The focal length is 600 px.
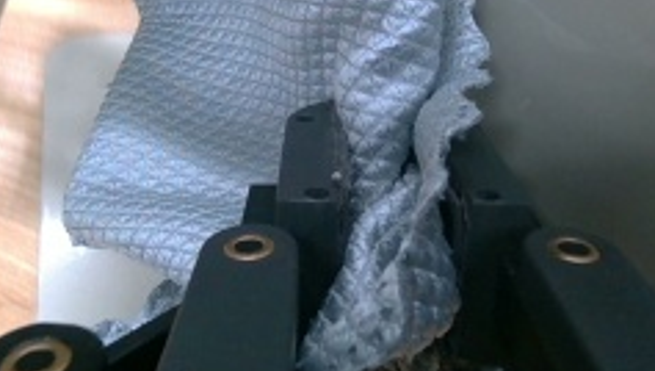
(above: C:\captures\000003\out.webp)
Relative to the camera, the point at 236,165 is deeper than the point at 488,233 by 4.6 centimeters.
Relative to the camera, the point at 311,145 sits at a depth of 9.2 centimeters.
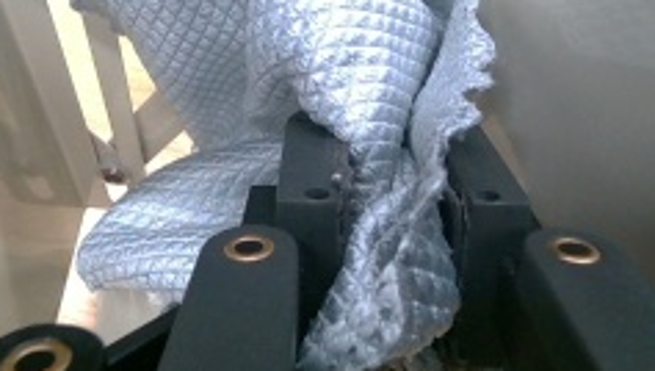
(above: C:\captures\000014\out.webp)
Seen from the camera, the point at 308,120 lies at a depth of 10.0 centimeters.
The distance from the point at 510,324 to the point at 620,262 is 1.6 centimeters.
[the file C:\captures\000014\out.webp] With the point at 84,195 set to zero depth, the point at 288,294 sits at -15.9 centimeters.
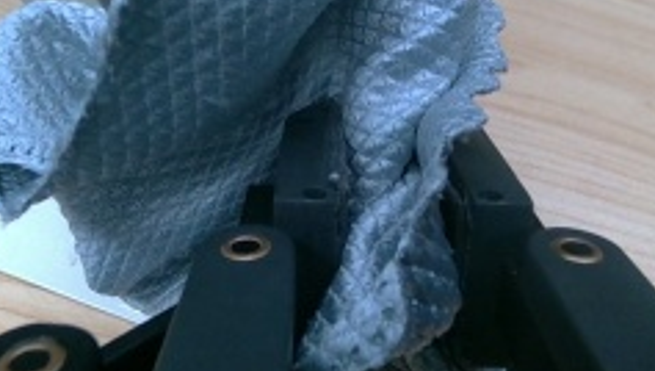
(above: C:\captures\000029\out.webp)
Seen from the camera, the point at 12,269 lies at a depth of 17.6 centimeters.
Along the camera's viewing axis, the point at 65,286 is 17.4 centimeters out.
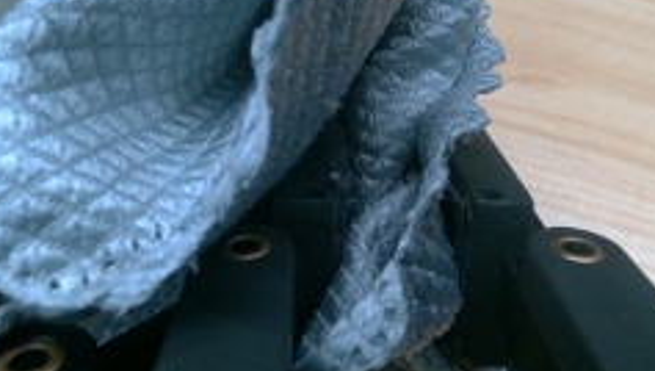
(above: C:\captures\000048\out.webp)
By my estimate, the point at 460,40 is 9.6 centimeters from the camera.
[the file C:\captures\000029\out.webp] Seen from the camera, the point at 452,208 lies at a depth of 8.6 centimeters.
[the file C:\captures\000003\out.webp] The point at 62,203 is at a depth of 14.6 centimeters.
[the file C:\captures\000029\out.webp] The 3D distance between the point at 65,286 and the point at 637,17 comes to 22.5 centimeters.
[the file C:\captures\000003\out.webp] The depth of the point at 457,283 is 8.3 centimeters.
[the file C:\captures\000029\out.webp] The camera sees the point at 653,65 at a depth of 21.7 centimeters.
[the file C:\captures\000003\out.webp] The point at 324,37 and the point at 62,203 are 8.4 centimeters apart.
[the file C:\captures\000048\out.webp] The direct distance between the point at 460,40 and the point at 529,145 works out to 10.2 centimeters.
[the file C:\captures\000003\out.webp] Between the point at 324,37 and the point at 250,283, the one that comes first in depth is the point at 250,283.
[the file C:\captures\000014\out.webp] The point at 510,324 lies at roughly 8.0 centimeters from the camera.
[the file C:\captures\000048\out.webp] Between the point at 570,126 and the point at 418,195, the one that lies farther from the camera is the point at 570,126.
